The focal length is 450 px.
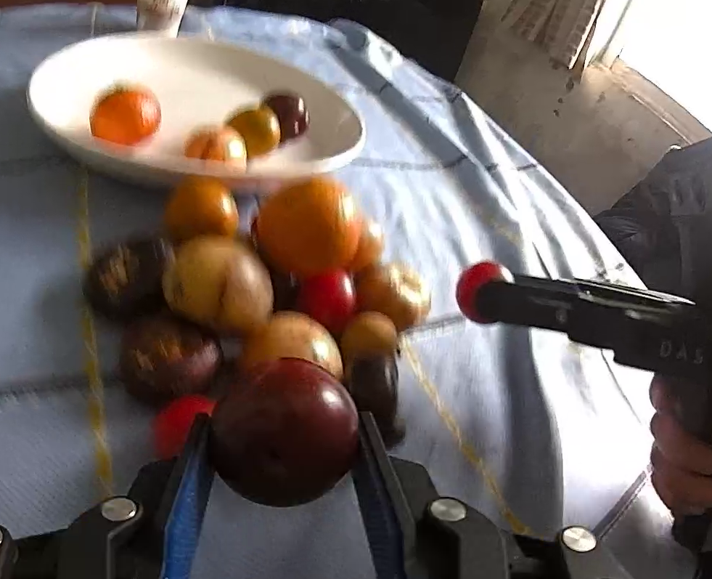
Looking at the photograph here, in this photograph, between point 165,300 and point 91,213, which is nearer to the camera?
point 165,300

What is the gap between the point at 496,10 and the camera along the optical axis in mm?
1484

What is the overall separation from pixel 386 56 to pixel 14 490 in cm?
72.6

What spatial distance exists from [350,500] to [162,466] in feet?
0.317

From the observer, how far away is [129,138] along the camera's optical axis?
23.9 centimetres

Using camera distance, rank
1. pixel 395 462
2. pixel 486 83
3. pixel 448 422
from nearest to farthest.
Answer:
pixel 395 462, pixel 448 422, pixel 486 83

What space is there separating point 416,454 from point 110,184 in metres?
0.230

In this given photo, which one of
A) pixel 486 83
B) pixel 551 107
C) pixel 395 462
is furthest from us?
pixel 486 83

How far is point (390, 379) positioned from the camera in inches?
6.92

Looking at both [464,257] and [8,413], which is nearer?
[8,413]

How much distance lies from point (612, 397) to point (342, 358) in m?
0.222

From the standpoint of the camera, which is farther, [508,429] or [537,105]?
[537,105]

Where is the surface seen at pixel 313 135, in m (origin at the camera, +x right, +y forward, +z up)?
(-0.032, 0.351, 0.126)

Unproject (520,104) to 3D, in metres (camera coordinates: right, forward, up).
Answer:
(0.662, 1.567, 0.716)

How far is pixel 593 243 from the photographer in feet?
1.492

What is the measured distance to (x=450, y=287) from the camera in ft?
0.979

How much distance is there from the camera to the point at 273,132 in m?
0.276

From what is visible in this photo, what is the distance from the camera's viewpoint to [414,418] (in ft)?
0.682

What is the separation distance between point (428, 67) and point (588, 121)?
640 millimetres

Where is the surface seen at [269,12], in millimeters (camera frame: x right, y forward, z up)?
(-227, 1161, 850)

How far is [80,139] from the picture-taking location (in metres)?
0.199

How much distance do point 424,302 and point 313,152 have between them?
0.161 m

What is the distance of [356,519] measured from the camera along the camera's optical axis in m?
0.158
